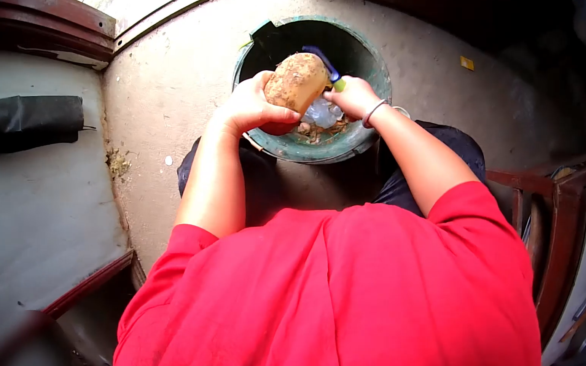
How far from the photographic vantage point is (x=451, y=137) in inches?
13.05

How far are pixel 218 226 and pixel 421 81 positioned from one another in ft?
2.79

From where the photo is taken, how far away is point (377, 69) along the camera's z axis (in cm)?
46.8

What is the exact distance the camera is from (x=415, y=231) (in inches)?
8.24

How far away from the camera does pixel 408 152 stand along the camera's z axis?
0.30m

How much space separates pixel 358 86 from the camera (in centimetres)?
36.8

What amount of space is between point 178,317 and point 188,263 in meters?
0.06

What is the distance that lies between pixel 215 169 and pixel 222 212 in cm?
5.5

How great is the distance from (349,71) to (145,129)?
2.698 feet

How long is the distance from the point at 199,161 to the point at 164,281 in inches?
6.25

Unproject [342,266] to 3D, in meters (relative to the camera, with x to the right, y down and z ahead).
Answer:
(0.043, 0.072, 0.191)

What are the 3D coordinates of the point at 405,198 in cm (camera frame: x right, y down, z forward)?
(19.6, 2.6, 37.4)

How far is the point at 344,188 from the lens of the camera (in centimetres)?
80.3

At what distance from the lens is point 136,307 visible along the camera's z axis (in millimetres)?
169

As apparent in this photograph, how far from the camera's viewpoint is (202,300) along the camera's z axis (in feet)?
0.56

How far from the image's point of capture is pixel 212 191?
0.28m

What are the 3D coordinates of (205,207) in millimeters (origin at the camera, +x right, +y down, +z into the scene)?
(-107, 28, 270)
